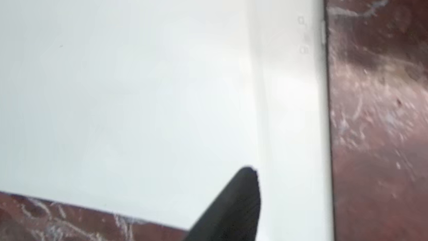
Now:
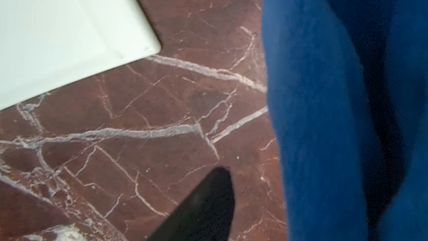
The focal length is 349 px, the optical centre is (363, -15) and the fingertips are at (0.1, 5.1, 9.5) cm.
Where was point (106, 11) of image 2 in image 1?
[289, 201]
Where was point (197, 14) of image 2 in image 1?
out of view
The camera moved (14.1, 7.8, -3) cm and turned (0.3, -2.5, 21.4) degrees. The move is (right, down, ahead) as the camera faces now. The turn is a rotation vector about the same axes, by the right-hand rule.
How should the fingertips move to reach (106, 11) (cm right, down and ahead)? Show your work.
Same point in image 1: (289, 201)
Lens distortion: small
Corrected for the turn = (289, 201) rotated by (-0.3, 2.5, -21.4) degrees = (388, 212)
Shift in x = 388 − 106 = 282 px
Pixels from centre = 388 − 363 = 25 px
Depth = (focal length × move right − pixels from centre × move ahead) / shift = (349 × 14.1 − 25 × (-3)) / 282 = (4920.9 − (-75)) / 282 = 4995.9 / 282 = 17.7 cm
Right of the camera = (x − centre x) × depth / focal length = (106 − 363) × 17.7 / 349 = -13.0 cm
Down from the camera = (y − centre y) × depth / focal length = (11 − (-15)) × 17.7 / 349 = 1.3 cm
Offset = (right, down, depth) − fingertips = (-13.0, 1.3, 17.7) − (0.1, 5.1, 9.5) = (-13.1, -3.8, 8.2) cm
Between the fingers? no
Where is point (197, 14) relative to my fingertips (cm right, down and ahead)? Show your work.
Same point in image 1: out of view, so can't triangulate
Estimated depth ≈ 17.3 cm
Right of the camera = (x − centre x) × depth / focal length = (197 − 363) × 17.3 / 349 = -8.2 cm
Down from the camera = (y − centre y) × depth / focal length = (14 − (-15)) × 17.3 / 349 = 1.4 cm
Offset = (right, down, depth) − fingertips = (-8.2, 1.4, 17.3) − (0.1, 5.1, 9.5) = (-8.3, -3.7, 7.8) cm
Between the fingers? no
